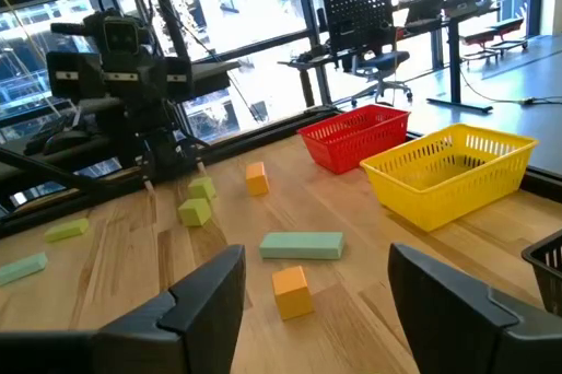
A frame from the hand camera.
horizontal and vertical TCP correction for the orange bar block at [292, 291]	Left: 0.3 inches, down: 4.7 inches.
distance from camera to the orange bar block at [292, 291]	11.5 inches.
